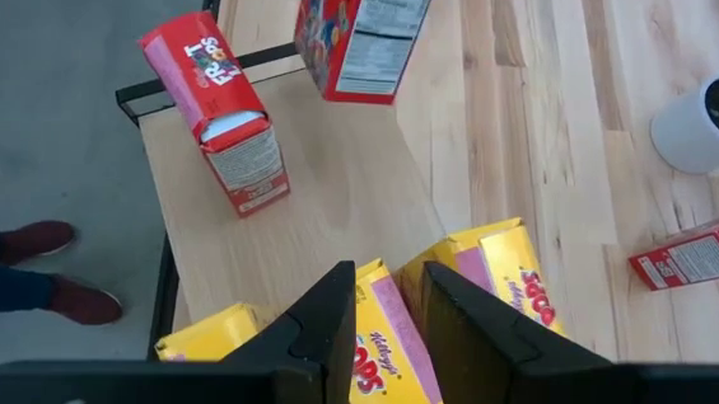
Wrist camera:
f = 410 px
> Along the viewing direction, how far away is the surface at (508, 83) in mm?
About 534 millimeters.
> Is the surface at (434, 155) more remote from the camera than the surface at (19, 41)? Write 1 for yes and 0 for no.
0
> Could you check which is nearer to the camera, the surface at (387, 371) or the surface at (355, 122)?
The surface at (387, 371).
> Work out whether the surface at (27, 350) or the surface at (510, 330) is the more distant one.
The surface at (27, 350).
